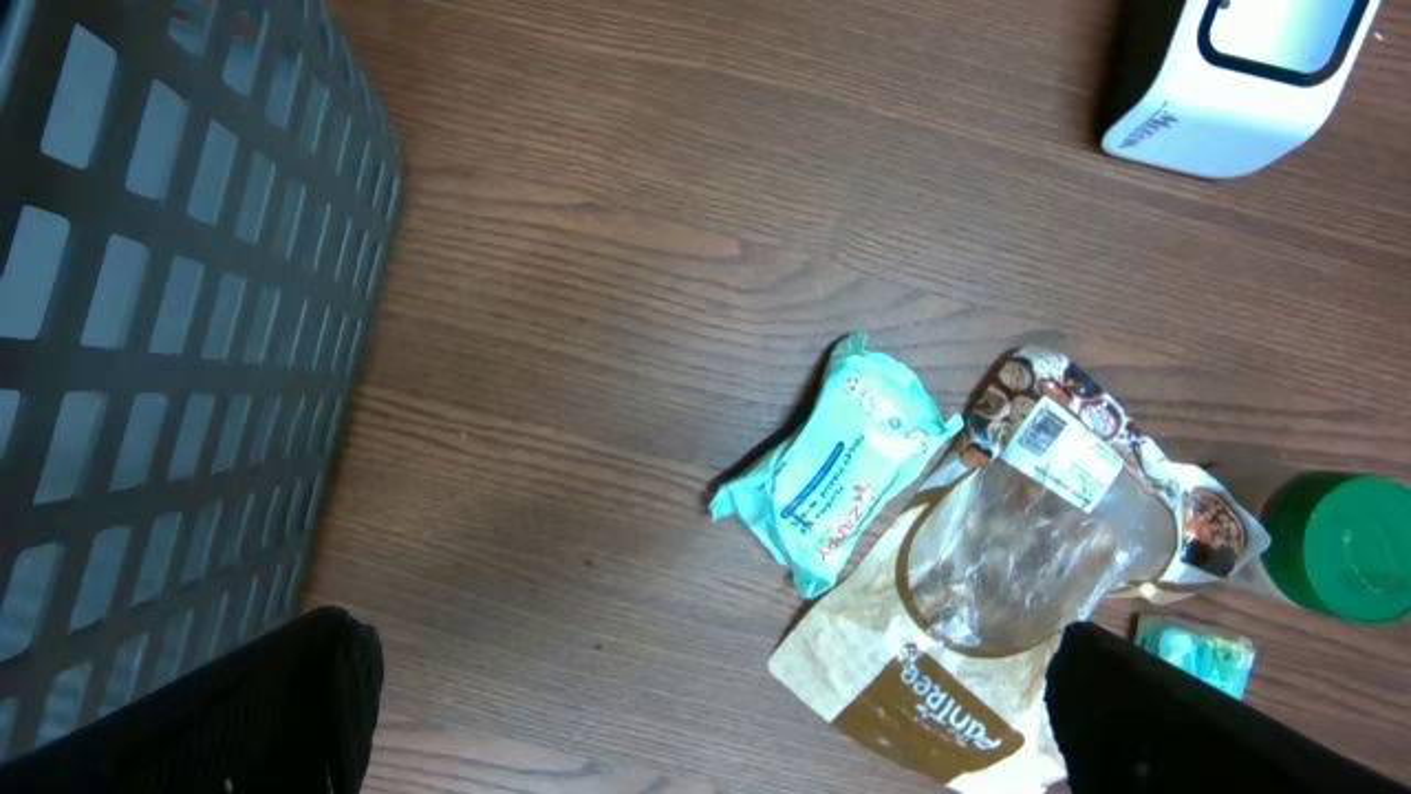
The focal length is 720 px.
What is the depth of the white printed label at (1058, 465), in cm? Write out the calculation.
Actual span ≈ 3.6 cm
Edges: (1044, 486), (1085, 428)
Span in the image = √((1085 − 1044)² + (486 − 428)²) = 71 px
Distance = focal length × actual span / span in the image = 720 × 3.6 / 71 = 36.5 cm
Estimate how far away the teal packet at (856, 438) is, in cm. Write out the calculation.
Actual span ≈ 11.6 cm
Edges: (767, 548), (910, 372)
Span in the image = √((910 − 767)² + (548 − 372)²) = 227 px
Distance = focal length × actual span / span in the image = 720 × 11.6 / 227 = 36.8 cm
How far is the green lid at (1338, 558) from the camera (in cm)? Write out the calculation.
Actual span ≈ 6.2 cm
Edges: (1338, 477), (1338, 616)
Span in the image = 616 − 477 = 139 px
Distance = focal length × actual span / span in the image = 720 × 6.2 / 139 = 32.1 cm
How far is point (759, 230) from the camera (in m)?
0.388
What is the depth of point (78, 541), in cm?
16.6
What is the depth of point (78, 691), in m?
0.180
